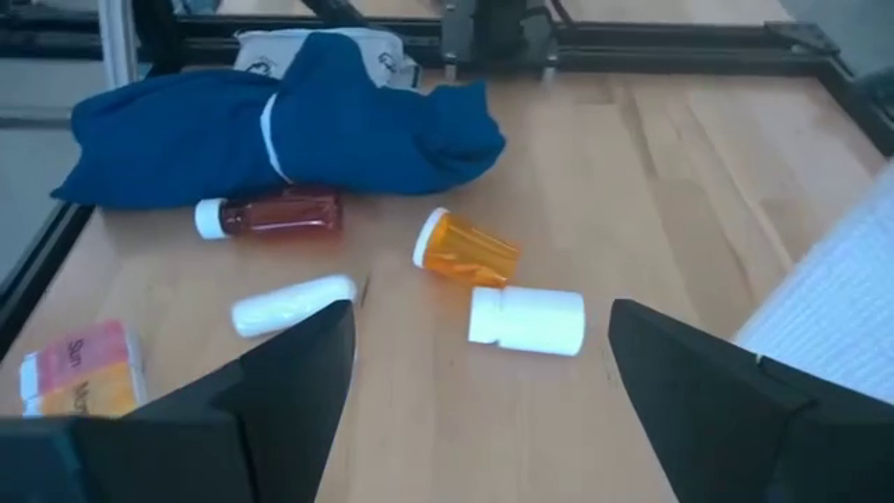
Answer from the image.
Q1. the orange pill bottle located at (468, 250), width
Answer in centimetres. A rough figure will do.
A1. Approx. 4 centimetres

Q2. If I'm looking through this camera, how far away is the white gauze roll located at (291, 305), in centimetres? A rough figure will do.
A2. Approx. 30 centimetres

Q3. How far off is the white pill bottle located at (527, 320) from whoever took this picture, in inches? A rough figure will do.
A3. Approx. 11 inches

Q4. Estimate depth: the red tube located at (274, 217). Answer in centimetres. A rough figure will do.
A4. Approx. 34 centimetres

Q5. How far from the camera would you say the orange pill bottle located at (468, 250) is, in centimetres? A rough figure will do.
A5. Approx. 32 centimetres

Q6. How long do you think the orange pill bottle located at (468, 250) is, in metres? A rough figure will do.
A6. Approx. 0.07 metres

